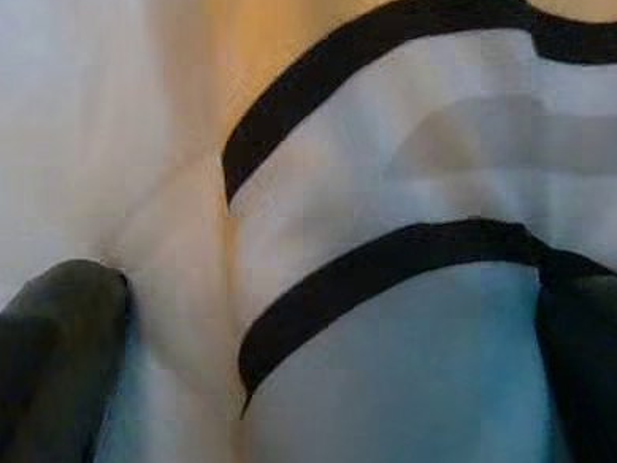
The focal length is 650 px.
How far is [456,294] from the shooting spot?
0.263ft

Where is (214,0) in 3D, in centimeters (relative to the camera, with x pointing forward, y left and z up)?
(8.9, 1.3, 3.2)

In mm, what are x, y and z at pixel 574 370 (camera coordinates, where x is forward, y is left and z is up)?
(80, -32, -17)

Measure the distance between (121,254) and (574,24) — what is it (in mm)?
73

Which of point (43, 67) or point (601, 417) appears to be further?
point (43, 67)

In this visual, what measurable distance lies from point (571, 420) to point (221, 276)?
4.9 cm

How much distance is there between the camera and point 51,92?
10.2cm

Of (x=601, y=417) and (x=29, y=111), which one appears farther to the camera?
(x=29, y=111)

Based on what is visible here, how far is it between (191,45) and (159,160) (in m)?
0.018

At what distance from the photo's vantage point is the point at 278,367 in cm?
7.9

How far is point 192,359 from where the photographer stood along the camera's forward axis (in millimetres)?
93

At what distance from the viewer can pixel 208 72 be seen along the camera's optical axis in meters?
0.091

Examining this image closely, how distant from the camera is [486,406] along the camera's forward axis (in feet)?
0.262

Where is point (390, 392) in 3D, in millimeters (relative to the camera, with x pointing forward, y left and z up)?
(77, -10, -19)

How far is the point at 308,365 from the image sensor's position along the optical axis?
0.078m

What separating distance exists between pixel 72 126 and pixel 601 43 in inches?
3.10

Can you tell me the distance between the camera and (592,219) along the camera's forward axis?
3.60 inches

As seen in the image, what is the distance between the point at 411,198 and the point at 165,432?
0.048 m

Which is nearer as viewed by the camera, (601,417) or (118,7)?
(601,417)

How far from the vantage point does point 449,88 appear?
0.083 m
